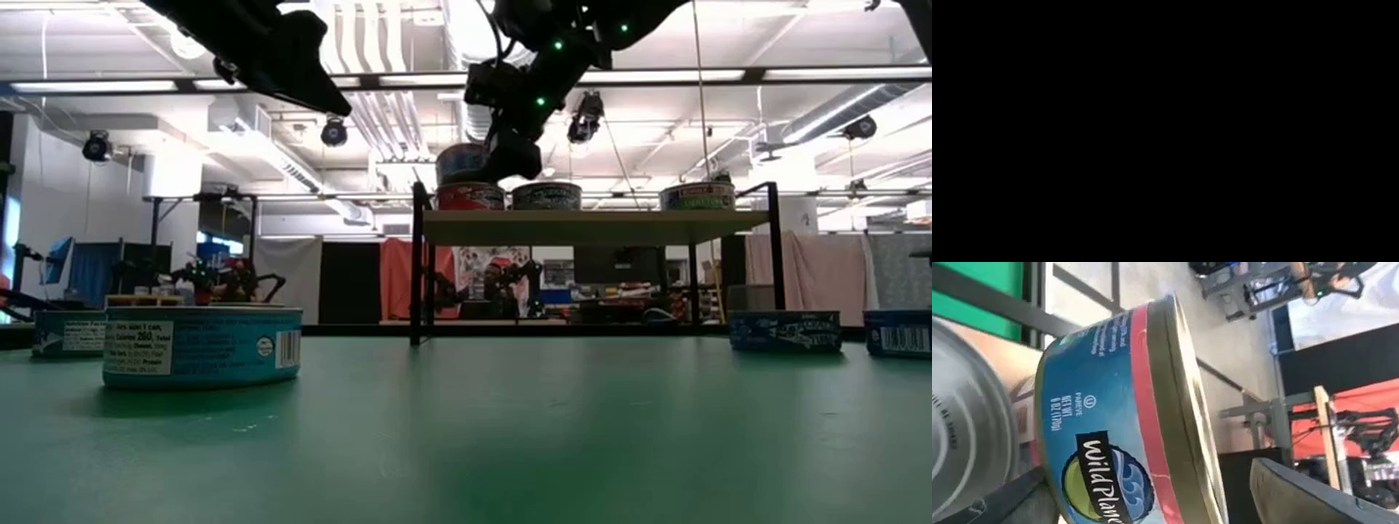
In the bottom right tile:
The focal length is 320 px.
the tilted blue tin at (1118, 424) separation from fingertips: 1.4 in
